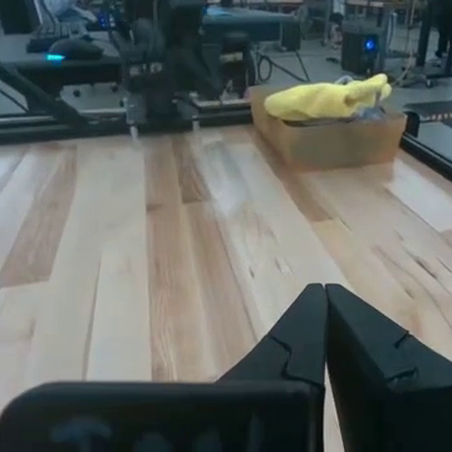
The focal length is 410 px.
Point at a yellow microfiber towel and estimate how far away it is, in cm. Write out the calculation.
Pixel: (317, 101)
Edge pixels: (267, 108), (390, 92)
Apparent size = √((390 - 267)² + (108 - 92)²) = 124 px
True size ≈ 17.4 cm
Distance = focal length · true size / apparent size = 410 · 17.4 / 124 = 57.5 cm
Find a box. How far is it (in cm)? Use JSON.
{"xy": [337, 145], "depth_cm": 56.6}
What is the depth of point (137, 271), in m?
0.381
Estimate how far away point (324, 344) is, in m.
0.073
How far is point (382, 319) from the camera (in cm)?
8.1
